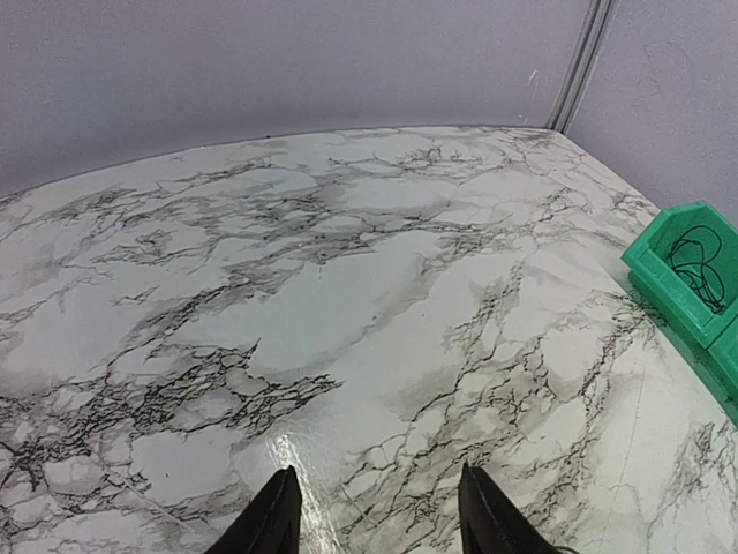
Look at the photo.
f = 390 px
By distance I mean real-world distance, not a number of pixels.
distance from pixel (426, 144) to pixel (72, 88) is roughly 0.42 m
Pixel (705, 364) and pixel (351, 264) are 0.34 m apart.
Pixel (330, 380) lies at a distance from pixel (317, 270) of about 0.09 m.
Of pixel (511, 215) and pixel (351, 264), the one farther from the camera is pixel (511, 215).
